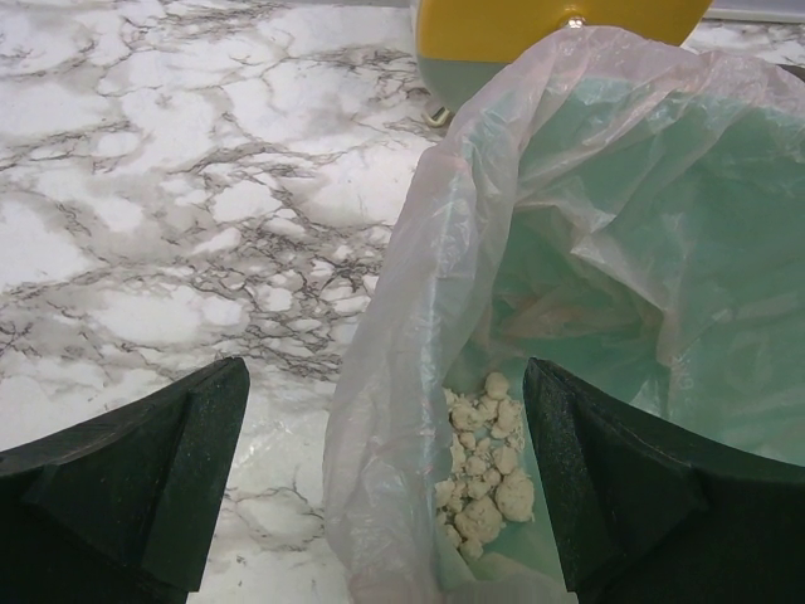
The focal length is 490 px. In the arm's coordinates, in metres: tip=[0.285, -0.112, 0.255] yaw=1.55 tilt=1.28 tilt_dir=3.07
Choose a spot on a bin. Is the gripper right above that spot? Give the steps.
Bin: at (654, 252)
Going straight down, the gripper lands at: (384, 370)
Offset right in the picture: about 0.143 m
Offset up in the picture: about 0.082 m
Picture right, in the arm's axes = (cos(yaw), sin(yaw)) = (cos(1.55), sin(1.55)) = (0.021, 1.000)
Picture up, in the arm's axes = (-sin(yaw), cos(yaw)) = (-1.000, 0.021)
Move = offset right * picture right + offset up * picture up = 0.143 * (0.021, 1.000) + 0.082 * (-1.000, 0.021) = (-0.079, 0.145) m
Goal = tip + move = (0.285, -0.112) + (-0.079, 0.145) = (0.206, 0.033) m
Length of the move = sqrt((-0.079)^2 + 0.145^2) = 0.165 m
Lined up (within 0.02 m)? 0.165 >= 0.02, so no
